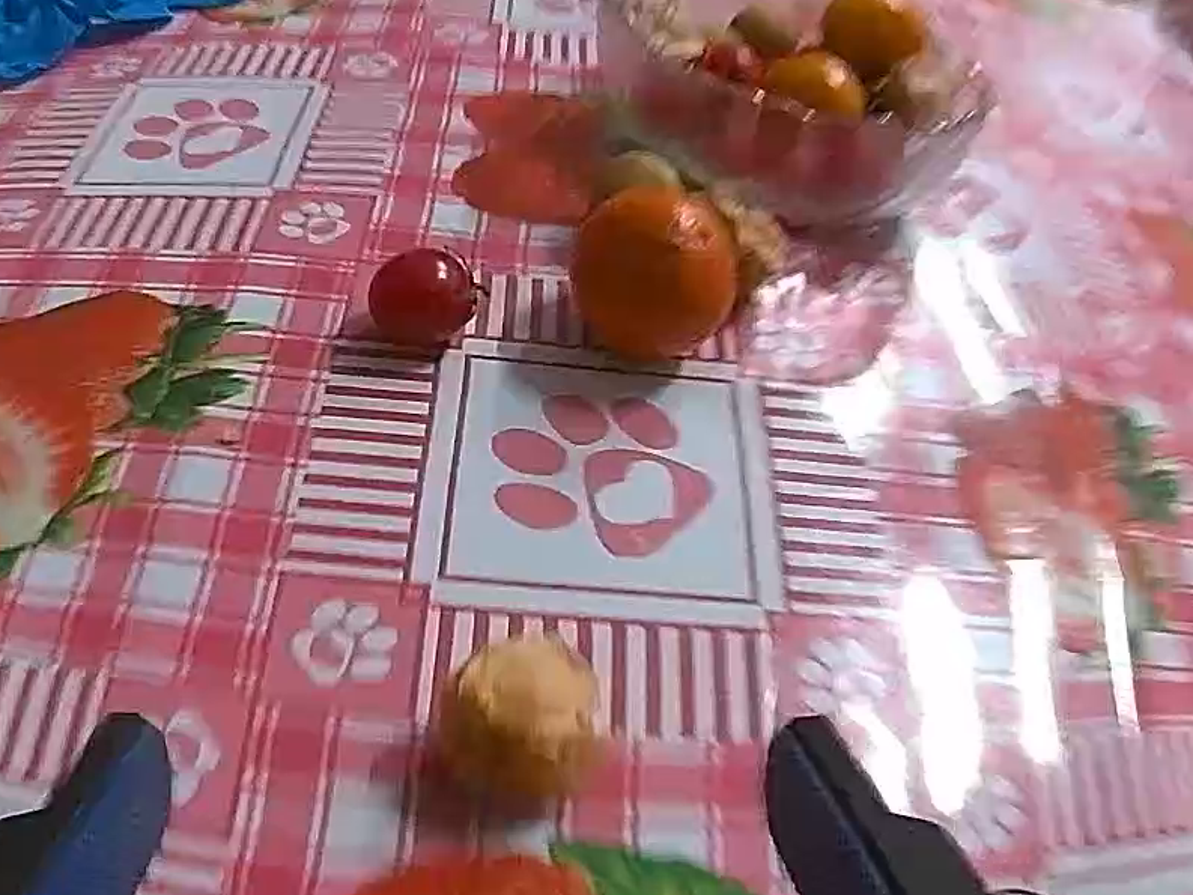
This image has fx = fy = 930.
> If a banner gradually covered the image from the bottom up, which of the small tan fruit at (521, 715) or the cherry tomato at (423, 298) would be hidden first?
The small tan fruit.
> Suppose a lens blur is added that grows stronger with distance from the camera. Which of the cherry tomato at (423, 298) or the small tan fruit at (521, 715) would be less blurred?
The small tan fruit.
